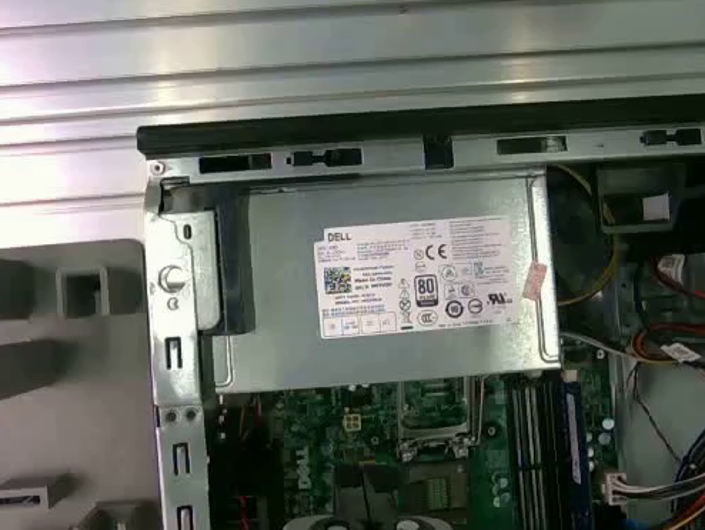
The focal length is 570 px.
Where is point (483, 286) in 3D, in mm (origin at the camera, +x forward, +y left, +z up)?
(224, -51, -8)

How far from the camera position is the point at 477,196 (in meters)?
0.225

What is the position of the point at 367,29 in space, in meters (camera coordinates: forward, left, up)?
(0.391, -0.010, 0.162)

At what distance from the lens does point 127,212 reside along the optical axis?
1.222ft

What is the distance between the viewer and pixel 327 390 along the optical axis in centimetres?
35.5

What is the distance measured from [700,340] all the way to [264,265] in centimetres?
22.9

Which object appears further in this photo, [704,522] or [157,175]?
[704,522]

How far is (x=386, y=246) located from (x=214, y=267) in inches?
2.59

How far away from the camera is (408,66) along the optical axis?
0.392 meters

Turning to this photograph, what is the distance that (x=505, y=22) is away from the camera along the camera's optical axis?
39.9 cm

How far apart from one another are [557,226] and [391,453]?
0.602 ft

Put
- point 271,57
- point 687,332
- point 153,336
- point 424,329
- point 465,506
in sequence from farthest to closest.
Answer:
point 271,57 > point 465,506 > point 687,332 > point 424,329 > point 153,336

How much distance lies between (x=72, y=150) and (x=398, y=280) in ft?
0.883

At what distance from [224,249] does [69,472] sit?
0.793ft

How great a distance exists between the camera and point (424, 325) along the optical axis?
221 millimetres

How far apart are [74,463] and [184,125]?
26.0cm

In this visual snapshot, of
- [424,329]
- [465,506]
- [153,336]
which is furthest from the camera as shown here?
[465,506]

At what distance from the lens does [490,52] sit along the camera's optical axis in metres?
0.397

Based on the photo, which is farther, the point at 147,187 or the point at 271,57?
the point at 271,57

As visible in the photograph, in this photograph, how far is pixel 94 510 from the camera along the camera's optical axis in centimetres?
34.1

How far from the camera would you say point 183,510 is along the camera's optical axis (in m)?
0.197

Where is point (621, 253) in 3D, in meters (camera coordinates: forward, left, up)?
(0.360, -0.167, 0.007)

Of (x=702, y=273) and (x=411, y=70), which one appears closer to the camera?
(x=702, y=273)
